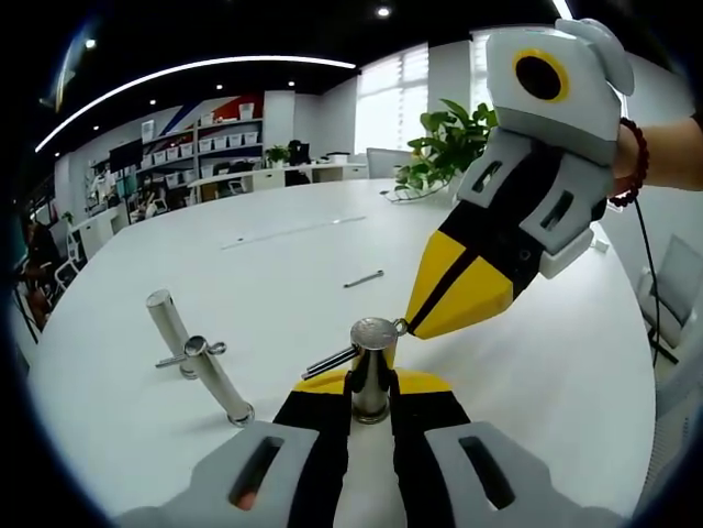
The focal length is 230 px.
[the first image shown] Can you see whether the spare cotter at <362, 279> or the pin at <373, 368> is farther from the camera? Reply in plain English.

The spare cotter is further.

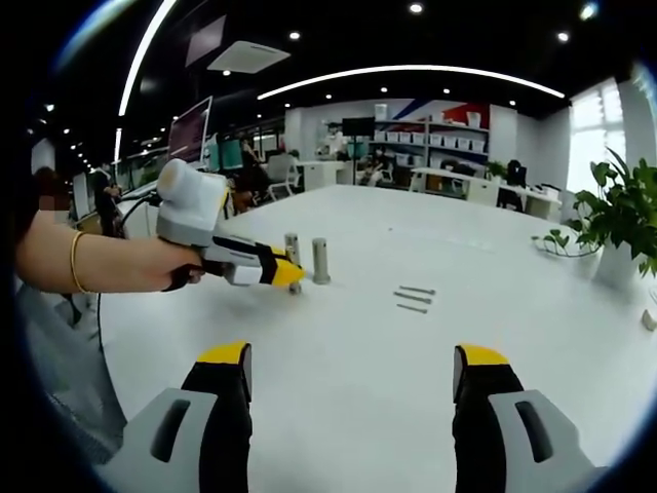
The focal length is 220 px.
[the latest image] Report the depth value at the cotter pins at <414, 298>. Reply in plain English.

I'd say 27.5 centimeters.

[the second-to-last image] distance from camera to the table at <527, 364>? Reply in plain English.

Its depth is about 14.1 centimeters.

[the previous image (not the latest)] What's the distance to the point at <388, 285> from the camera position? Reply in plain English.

Looks like 24.6 centimeters.

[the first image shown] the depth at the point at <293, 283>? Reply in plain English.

24.2 centimeters, roughly.

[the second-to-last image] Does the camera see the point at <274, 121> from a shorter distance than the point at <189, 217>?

No.

